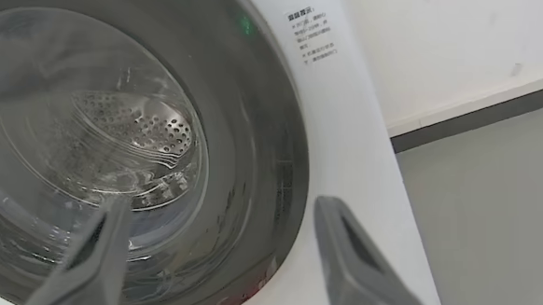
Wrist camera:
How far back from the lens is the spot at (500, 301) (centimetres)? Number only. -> 70.2
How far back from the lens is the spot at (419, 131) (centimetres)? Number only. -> 111.1
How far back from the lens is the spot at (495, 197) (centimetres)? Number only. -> 89.3
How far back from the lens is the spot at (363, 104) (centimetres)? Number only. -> 43.8
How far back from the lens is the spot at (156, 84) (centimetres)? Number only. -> 47.5
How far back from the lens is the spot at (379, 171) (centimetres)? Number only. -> 47.2
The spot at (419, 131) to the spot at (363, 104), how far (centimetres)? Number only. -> 71.9
